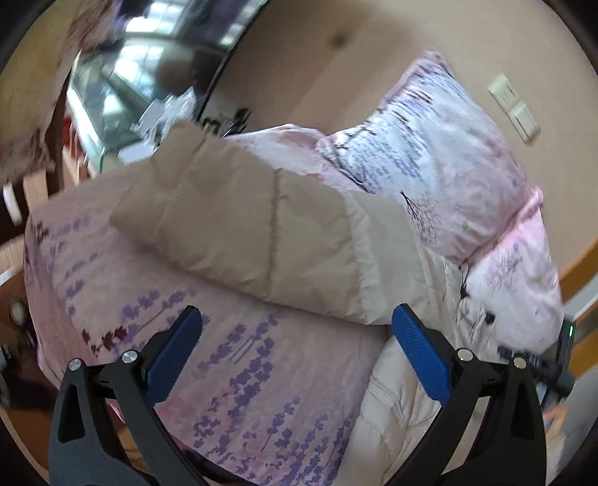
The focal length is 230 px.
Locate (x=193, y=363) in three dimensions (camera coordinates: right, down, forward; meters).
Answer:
(-0.067, 0.076, 0.124)

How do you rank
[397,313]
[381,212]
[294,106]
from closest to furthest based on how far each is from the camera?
[397,313] → [381,212] → [294,106]

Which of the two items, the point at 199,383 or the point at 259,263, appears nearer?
the point at 199,383

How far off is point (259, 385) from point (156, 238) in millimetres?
122

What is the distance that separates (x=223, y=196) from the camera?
0.590 feet

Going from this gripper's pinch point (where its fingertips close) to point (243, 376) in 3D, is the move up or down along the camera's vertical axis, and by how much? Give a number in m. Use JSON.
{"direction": "down", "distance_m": 0.055}

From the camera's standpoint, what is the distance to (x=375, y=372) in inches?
7.01

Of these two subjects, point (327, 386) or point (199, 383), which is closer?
point (199, 383)

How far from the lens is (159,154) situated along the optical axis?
0.494ft

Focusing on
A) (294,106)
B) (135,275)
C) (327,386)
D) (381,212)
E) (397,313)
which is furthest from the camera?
(294,106)

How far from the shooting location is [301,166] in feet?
1.181

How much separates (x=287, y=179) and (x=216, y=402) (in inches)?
9.01

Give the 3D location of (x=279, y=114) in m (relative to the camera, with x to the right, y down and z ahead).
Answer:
(-0.055, -0.391, 0.604)

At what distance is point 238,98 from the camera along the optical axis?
61.5 cm

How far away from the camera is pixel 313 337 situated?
188 millimetres

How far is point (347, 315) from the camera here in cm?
19.2

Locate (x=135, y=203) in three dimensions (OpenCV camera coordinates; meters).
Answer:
(-0.108, -0.028, 0.124)

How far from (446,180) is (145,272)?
0.515m

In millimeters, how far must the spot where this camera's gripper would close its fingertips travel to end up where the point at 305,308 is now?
58

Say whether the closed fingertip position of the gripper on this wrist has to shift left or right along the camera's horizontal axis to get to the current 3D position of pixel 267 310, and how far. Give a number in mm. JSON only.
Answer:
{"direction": "left", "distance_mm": 24}

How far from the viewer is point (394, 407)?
144 mm

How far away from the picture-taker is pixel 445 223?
418 millimetres

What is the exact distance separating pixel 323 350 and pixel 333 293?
0.169ft

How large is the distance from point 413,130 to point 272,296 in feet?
1.449

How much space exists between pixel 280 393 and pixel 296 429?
3.3 centimetres

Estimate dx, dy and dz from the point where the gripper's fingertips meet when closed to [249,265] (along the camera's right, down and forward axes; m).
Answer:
(-0.035, -0.021, 0.038)

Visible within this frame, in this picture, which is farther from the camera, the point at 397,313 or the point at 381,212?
the point at 381,212
